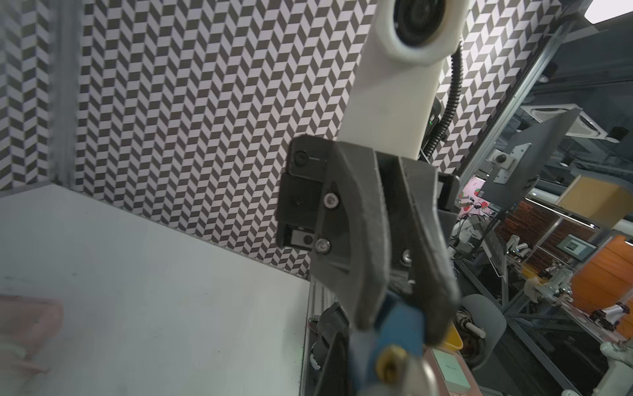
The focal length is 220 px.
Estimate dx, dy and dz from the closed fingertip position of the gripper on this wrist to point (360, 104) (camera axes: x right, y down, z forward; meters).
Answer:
(0.010, -0.101, 0.010)

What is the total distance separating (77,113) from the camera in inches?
21.49

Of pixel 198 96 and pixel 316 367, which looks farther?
pixel 198 96

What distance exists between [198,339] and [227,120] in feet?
1.589

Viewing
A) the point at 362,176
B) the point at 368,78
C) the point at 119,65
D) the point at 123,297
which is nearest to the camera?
the point at 362,176

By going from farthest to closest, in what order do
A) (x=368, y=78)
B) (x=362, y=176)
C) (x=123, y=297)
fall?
(x=123, y=297) > (x=368, y=78) > (x=362, y=176)

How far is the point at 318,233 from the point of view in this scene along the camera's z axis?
0.315ft

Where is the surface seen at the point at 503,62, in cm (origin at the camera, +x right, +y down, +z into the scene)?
(41.4, -37.9, 57.3)

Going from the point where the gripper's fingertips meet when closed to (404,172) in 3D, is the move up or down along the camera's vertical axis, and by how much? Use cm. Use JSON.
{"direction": "up", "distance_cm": 6.8}

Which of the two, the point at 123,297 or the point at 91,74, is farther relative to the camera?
the point at 91,74

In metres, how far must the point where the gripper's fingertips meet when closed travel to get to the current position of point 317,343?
0.451

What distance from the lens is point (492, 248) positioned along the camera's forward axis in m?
0.616

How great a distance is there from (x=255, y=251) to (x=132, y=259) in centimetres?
31.0

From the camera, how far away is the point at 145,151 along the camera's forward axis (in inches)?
23.36

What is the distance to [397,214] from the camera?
0.268 feet

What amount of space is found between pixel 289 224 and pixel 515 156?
2.456ft

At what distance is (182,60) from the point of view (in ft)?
1.714

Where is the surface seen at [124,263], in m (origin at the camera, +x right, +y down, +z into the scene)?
(-0.463, 0.092, 0.470)

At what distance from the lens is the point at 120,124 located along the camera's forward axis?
1.847 ft

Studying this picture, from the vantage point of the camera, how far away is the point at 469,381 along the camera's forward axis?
0.612 metres

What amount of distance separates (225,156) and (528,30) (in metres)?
0.837

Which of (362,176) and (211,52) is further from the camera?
(211,52)

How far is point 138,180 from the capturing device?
621mm

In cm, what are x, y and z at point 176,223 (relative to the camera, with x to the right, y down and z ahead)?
(-51.1, 1.8, 67.9)

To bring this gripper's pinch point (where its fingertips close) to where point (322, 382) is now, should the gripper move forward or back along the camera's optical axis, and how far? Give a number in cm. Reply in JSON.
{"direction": "back", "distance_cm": 3.0}

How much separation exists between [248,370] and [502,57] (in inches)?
35.33

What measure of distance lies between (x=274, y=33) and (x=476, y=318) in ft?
4.245
